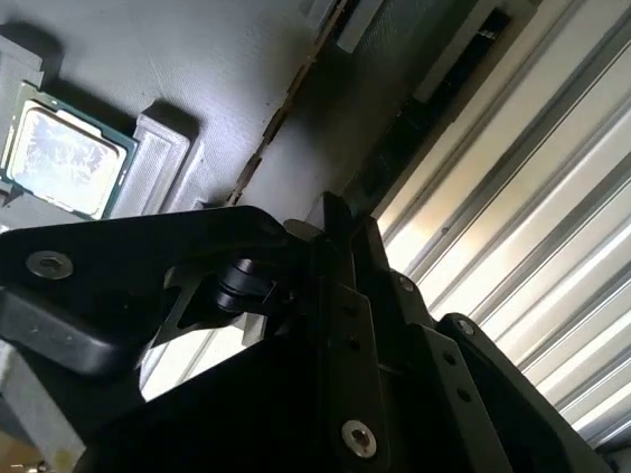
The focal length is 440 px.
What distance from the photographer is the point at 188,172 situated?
0.16m

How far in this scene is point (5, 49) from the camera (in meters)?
0.13

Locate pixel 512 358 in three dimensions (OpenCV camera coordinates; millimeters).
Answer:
(97, 60, 214)

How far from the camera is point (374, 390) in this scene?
72 millimetres

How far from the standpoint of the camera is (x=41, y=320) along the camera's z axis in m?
0.07

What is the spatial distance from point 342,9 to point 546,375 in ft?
0.65

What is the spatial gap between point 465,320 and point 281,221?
79mm

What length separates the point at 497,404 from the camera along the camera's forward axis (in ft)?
0.31

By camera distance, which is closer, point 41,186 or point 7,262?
point 7,262

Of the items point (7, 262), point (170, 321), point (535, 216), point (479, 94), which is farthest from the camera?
point (535, 216)

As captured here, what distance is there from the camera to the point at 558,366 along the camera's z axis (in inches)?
8.52

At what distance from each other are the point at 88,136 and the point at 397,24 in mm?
102

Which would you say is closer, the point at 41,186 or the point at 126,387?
the point at 126,387

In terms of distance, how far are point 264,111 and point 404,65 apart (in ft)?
0.16

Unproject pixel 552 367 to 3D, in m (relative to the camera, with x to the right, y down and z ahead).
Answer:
(0.118, 0.066, 0.217)

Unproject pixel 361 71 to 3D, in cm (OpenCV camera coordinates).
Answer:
(1.5, -5.3, 14.1)

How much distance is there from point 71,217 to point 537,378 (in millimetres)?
224

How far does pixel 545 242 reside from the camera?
182 millimetres

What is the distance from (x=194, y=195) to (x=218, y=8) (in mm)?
62

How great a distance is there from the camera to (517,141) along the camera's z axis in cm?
16.1

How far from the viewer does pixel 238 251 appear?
0.10 meters

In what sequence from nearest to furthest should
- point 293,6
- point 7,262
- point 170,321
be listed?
point 7,262 → point 170,321 → point 293,6

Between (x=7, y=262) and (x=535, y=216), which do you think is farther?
(x=535, y=216)
